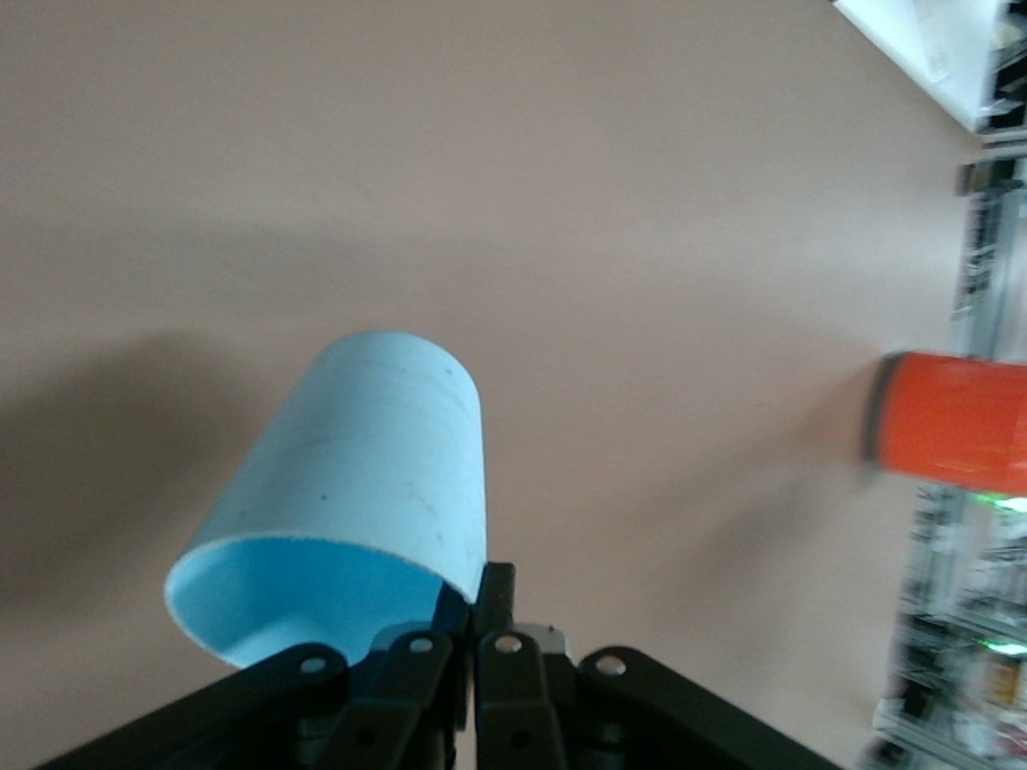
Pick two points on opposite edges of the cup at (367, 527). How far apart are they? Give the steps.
Real size: about 6.3 cm
Opposite edges: (252, 450), (476, 600)
Size in pixels = sqrt((476 - 252)^2 + (600 - 450)^2) = 270 px
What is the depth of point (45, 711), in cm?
21.4
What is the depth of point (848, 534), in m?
0.89
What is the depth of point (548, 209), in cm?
34.9
